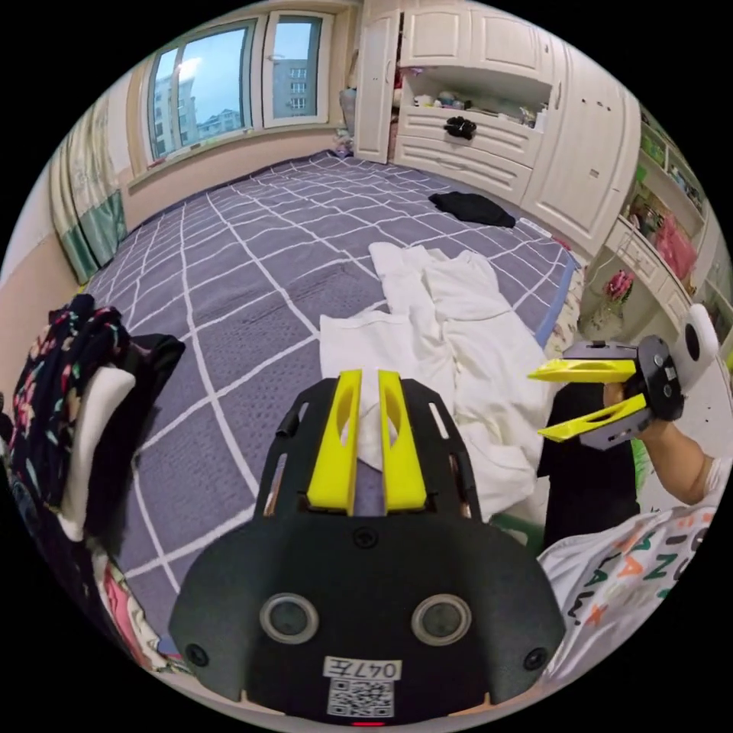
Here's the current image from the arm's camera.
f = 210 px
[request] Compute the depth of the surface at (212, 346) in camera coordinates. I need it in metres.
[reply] 0.383
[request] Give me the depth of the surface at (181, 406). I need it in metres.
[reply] 0.306
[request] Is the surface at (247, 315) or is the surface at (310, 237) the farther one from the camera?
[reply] surface at (310, 237)
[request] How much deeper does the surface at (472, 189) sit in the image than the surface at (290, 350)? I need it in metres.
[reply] 0.768
